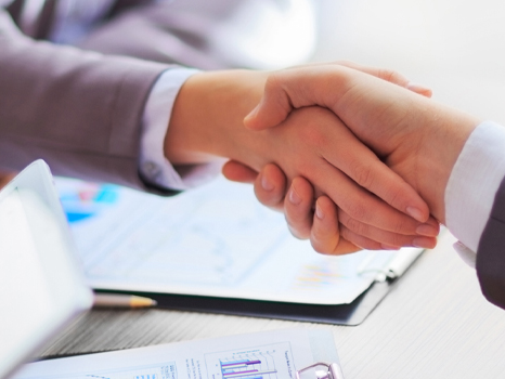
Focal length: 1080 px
What is the true 3D distance from the black clipboard located at (285, 308) to the white shirt cuff located at (480, 182)? Roughly is fine.
My estimate is 15 centimeters.

Tell which is farther away: the white shirt cuff located at (480, 182) or the paper document located at (205, 247).
I'd go with the paper document.

Does the camera see the black clipboard located at (285, 308) at a greater distance than pixel (179, 134)?
Nope

is pixel (57, 16) behind pixel (63, 64) depth-wise
Yep

How far from the camera would you say pixel (205, 180) is? Roughly is fine.
Depth: 86 centimeters.

The paper document located at (205, 247) and pixel (179, 134): distance? Roughly is fine.
About 9 centimeters.

